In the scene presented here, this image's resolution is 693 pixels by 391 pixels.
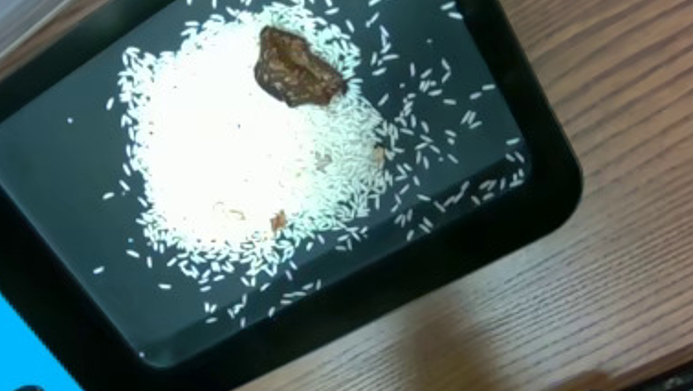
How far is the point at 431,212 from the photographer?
0.31 m

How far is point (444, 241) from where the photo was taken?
31.4 centimetres

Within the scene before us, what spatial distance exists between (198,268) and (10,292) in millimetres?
97

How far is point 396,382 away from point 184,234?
0.15 m

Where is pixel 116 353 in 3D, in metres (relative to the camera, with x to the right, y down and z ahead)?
(-0.134, 0.091, 0.335)

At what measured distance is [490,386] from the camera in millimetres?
353

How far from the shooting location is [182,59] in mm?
286

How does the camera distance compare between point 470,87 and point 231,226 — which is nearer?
point 470,87

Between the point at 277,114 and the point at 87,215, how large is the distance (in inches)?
4.71

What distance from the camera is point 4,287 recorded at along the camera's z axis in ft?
0.96

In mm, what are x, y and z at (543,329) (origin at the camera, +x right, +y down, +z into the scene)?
(110, 75, 339)

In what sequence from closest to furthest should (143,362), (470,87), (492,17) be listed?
(492,17) → (470,87) → (143,362)

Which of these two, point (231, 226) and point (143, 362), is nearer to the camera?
point (231, 226)

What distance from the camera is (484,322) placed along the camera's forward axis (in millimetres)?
338

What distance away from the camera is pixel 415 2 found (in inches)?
10.97

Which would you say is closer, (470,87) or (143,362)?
(470,87)

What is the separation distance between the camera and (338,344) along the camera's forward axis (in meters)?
0.34

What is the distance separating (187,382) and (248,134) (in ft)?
0.48

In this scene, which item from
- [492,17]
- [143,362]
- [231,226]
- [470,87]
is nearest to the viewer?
[492,17]

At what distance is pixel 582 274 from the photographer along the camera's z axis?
328 millimetres

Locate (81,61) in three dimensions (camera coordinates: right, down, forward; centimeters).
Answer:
(-13.1, -6.6, 28.6)

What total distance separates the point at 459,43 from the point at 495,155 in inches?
2.32
